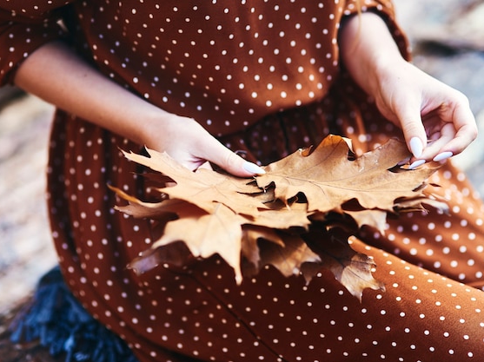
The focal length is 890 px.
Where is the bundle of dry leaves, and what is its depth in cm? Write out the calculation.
Pixel: (281, 211)
Endpoints: (117, 208), (443, 203)
Apparent size = √((443 - 117)² + (208 - 203)²) = 326 px
Actual size ≈ 33.0 cm
Depth = focal length · actual size / apparent size = 890 · 33.0 / 326 = 90.1 cm
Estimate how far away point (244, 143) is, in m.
1.140
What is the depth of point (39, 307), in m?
1.322
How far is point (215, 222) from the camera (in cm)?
85.8
